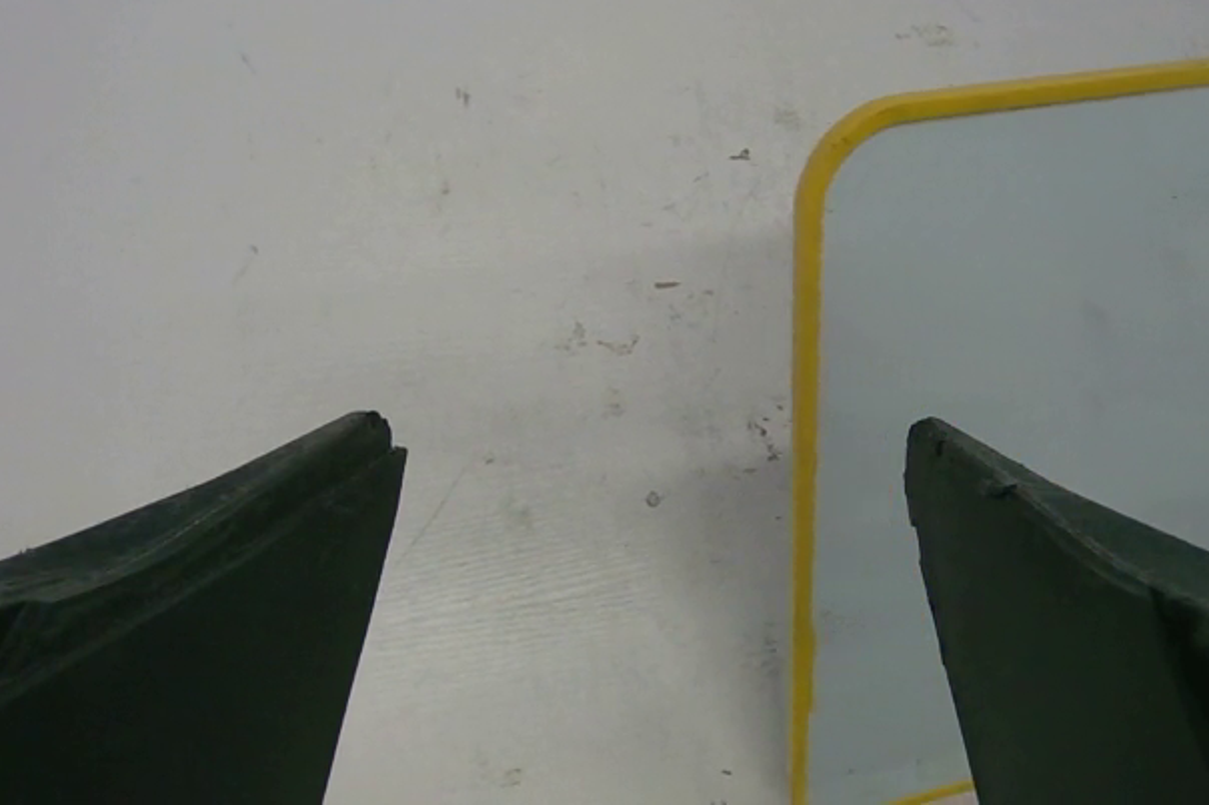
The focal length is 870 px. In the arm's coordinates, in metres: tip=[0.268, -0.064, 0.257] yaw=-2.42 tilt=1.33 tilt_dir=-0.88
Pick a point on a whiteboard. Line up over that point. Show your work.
Whiteboard: at (1171, 269)
Where the gripper would land: (588, 619)
Error right in the image ≈ 0.158 m
Error up in the image ≈ 0.078 m
Image right, in the arm's axes = (cos(yaw), sin(yaw)) = (cos(-2.42), sin(-2.42)) = (-0.751, -0.661)
Image up, in the arm's axes = (-sin(yaw), cos(yaw)) = (0.661, -0.751)
Move = error right × image right + error up × image up = 0.158 × (-0.751, -0.661) + 0.078 × (0.661, -0.751) = (-0.067, -0.163) m
Target = tip + move = (0.268, -0.064) + (-0.067, -0.163) = (0.201, -0.227) m
Distance to move = √((-0.067)² + (-0.163)²) = 0.176 m
Already lined up (within 0.02 m)? 0.176 ≥ 0.02, so no
